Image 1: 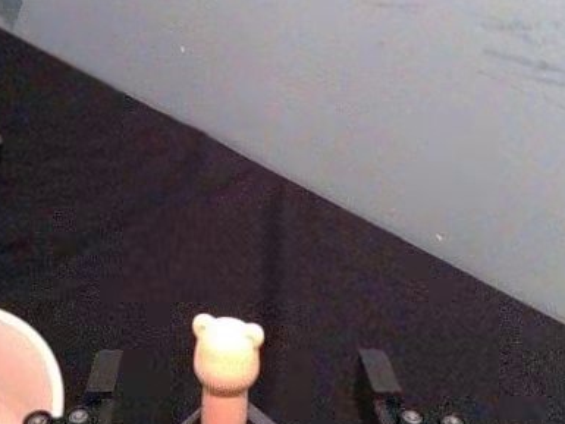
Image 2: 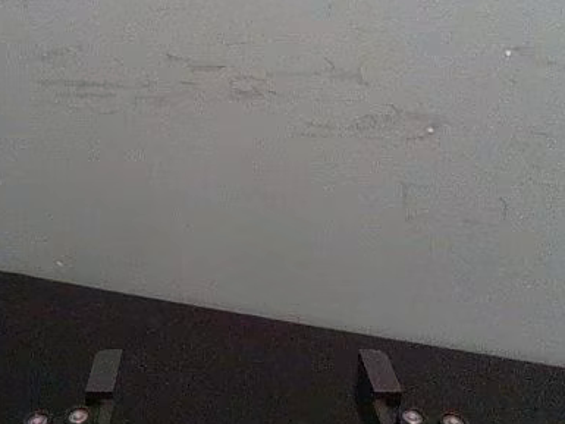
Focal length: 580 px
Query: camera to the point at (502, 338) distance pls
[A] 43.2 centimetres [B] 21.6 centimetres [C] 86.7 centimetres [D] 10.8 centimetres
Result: A
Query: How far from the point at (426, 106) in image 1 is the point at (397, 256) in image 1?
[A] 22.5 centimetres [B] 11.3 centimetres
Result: B
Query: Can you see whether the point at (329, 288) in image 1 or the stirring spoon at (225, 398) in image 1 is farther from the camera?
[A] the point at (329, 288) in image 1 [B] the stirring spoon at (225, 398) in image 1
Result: A
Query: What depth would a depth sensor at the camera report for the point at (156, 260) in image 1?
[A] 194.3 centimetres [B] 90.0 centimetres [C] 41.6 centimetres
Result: C
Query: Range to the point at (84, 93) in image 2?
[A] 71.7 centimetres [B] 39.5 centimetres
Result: B
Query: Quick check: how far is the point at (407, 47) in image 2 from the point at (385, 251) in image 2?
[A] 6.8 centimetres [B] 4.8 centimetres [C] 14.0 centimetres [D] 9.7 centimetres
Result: C
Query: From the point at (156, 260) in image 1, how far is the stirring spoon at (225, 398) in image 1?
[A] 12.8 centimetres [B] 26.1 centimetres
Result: B
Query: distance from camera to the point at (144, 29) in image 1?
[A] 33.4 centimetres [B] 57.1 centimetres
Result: B
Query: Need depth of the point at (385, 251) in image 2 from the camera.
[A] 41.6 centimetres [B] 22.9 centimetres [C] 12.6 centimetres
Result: A
